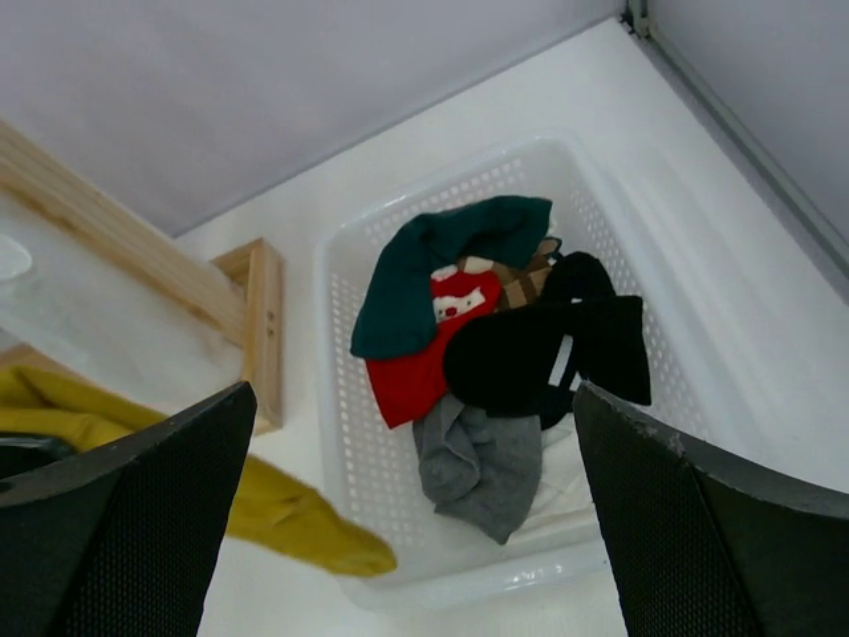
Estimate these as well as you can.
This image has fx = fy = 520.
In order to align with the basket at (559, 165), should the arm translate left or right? right
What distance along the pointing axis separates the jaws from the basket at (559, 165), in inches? ~13 inches
